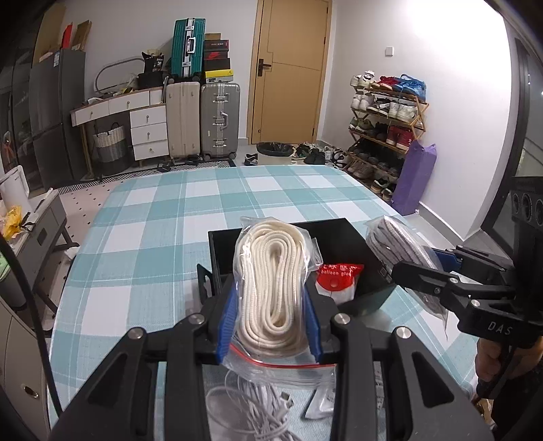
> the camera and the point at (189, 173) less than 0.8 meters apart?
Yes.
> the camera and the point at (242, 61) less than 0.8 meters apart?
No.
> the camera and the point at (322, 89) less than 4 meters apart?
Yes.
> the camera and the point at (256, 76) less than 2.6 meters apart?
Yes.
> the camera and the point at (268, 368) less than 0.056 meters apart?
No.
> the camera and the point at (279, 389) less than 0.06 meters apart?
No.
